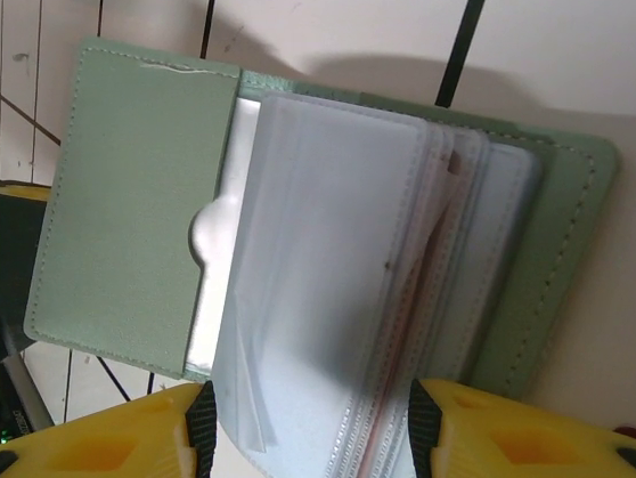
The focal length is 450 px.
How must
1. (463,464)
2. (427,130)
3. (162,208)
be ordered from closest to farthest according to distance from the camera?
(463,464), (427,130), (162,208)

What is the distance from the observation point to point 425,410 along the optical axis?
8.5 centimetres

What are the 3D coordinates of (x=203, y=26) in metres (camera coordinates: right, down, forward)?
(-0.041, -0.077, 0.160)

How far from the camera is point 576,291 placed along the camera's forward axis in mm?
85

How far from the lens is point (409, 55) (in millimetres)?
105

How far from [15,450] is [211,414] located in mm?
38

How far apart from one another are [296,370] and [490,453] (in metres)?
0.054

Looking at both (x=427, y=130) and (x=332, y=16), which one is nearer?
(x=427, y=130)

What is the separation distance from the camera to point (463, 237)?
91mm

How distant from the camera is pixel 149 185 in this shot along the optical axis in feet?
0.438

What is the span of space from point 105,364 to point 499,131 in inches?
9.33

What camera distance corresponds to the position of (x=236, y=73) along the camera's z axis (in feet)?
0.407

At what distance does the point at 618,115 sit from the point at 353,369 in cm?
7.0

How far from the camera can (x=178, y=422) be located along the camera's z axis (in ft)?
0.239

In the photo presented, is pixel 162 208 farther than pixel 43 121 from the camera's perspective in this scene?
No

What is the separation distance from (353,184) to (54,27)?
0.875ft

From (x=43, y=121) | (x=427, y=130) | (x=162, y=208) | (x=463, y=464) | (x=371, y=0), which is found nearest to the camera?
(x=463, y=464)

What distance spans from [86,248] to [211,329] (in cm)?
4.8

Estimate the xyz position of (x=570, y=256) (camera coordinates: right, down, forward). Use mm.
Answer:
(47, 3, 84)

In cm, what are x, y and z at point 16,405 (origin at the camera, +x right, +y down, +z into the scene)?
(-24.7, 13.6, 35.6)

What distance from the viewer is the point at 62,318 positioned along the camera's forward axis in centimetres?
14.4

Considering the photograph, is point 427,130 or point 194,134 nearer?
point 427,130

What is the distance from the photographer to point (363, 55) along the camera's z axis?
11.4cm
